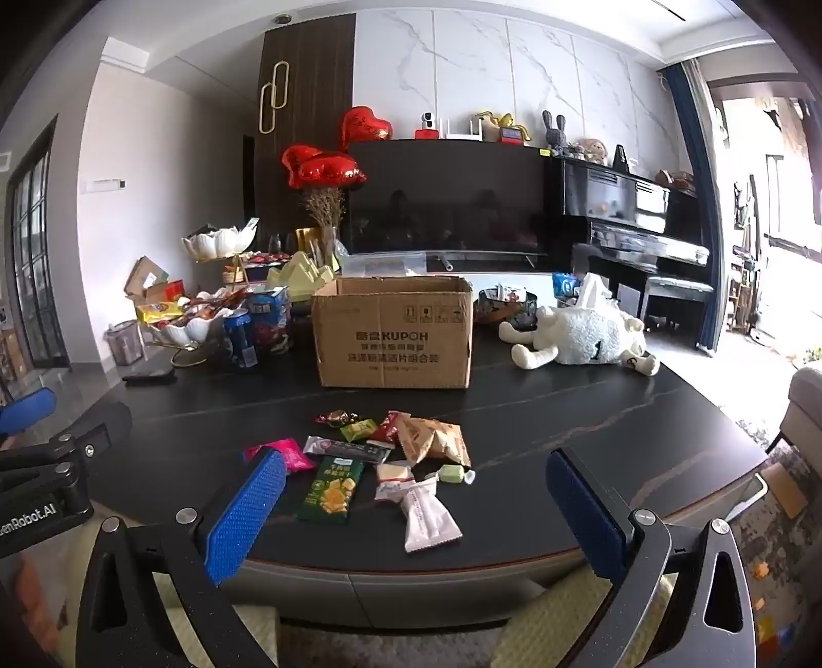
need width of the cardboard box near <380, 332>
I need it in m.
0.233 m
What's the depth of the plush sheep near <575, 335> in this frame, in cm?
53.3 cm
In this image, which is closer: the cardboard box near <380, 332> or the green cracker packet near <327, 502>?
the green cracker packet
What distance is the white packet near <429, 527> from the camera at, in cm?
25.2 cm
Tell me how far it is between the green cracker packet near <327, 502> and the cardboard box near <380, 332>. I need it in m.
0.251 m
